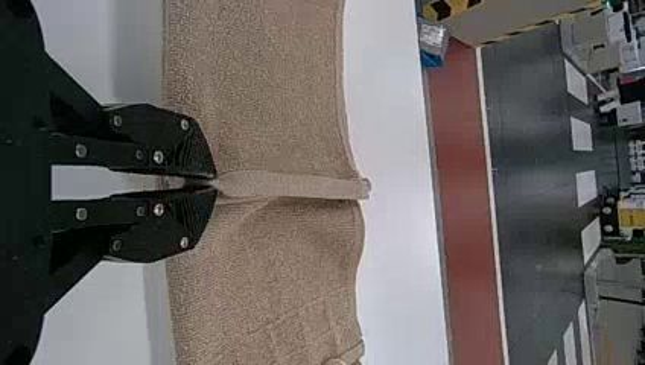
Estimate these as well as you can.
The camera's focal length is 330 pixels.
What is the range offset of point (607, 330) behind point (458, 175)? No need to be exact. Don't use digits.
Twelve feet

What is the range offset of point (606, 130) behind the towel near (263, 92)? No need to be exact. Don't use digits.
Twenty-seven feet

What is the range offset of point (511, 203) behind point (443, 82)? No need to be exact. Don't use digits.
Three feet

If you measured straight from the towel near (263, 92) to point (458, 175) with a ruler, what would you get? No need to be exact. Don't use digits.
Eight feet

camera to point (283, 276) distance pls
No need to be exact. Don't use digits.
One foot

